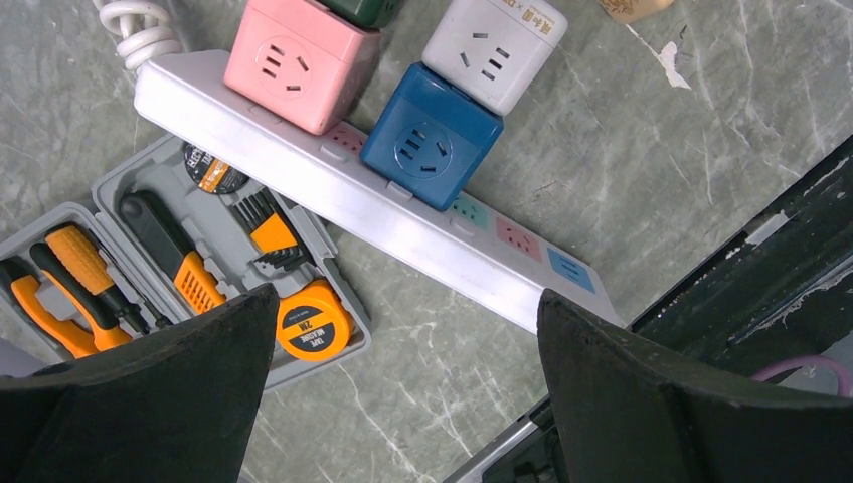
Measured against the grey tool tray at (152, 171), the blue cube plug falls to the right in the image.
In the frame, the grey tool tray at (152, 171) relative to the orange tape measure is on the left.
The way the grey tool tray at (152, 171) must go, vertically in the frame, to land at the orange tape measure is down.
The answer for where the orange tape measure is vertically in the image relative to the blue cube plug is down.
